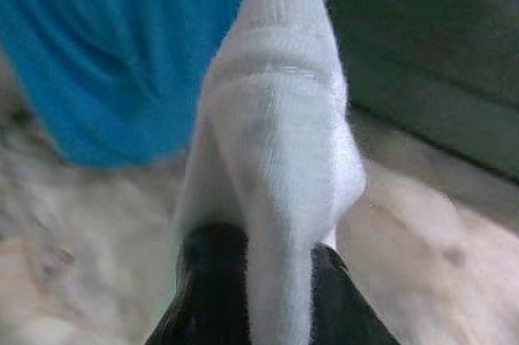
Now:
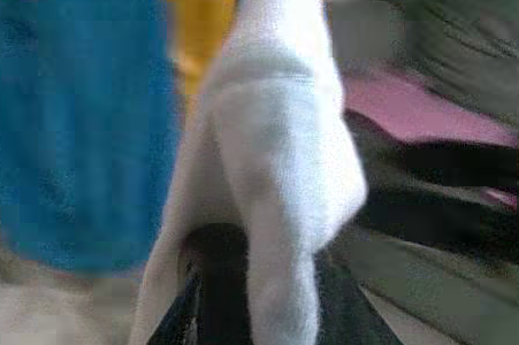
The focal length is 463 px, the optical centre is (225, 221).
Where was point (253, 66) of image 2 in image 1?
moved
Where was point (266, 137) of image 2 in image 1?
moved
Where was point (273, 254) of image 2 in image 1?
moved
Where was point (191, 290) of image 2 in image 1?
on the gripper
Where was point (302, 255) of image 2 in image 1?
moved
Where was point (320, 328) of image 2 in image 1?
on the gripper
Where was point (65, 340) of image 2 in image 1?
[129, 211]
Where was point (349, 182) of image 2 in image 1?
on the gripper
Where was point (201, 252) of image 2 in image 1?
on the gripper
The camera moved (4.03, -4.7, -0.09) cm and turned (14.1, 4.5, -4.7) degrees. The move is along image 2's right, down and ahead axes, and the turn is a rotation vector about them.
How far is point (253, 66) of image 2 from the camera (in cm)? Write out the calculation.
Same point in image 1: it moved, so can't triangulate
Depth by eye ≈ 6.8 cm
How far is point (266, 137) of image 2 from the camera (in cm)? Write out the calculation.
Same point in image 1: it moved, so can't triangulate
Depth by eye ≈ 6.2 cm
